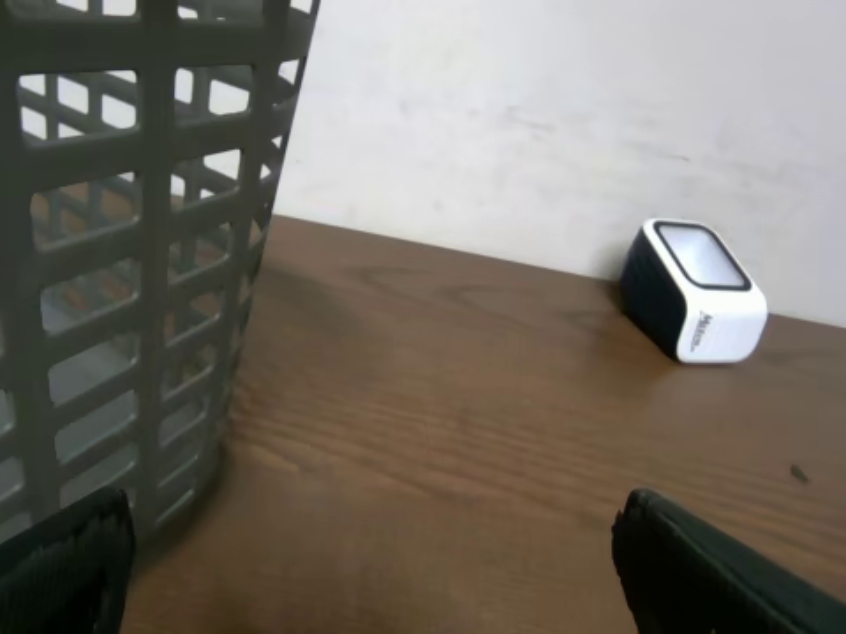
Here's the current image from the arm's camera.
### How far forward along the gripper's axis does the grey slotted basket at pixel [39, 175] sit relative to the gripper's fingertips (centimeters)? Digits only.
4.1

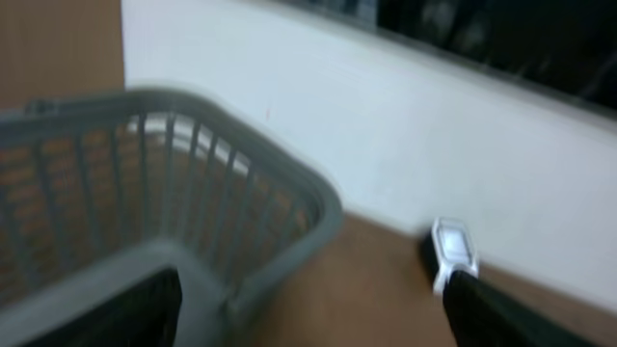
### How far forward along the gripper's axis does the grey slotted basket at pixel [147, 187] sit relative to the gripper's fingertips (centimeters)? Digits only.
33.5

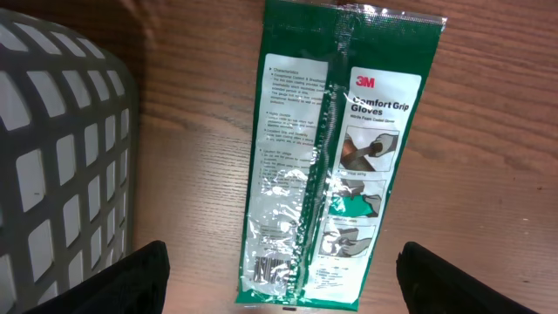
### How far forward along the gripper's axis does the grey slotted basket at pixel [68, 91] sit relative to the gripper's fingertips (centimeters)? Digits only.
6.4

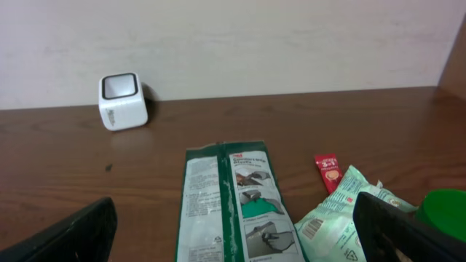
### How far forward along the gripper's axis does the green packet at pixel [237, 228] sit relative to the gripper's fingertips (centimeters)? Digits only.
11.8

